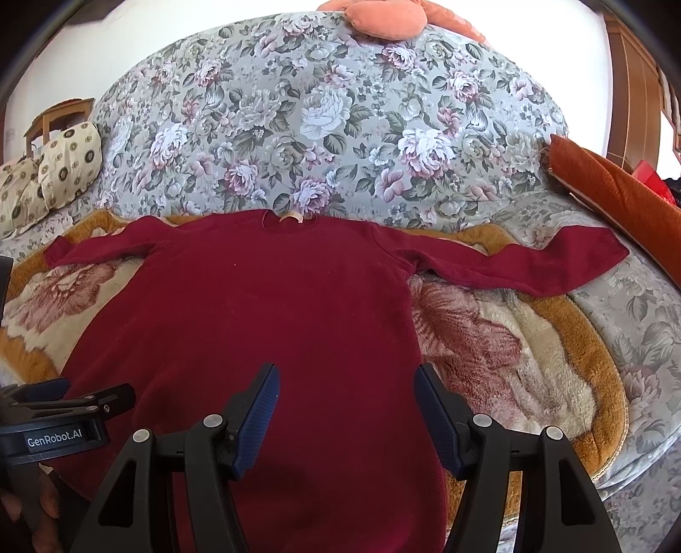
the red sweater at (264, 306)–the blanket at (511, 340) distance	9.9 inches.
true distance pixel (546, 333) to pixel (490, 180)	14.6 inches.
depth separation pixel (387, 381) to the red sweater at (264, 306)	2.1 inches.
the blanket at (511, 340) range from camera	9.0 inches.
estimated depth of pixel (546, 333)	9.0 inches.
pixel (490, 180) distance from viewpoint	17.5 inches.
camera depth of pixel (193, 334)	7.9 inches.
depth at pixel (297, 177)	18.5 inches.
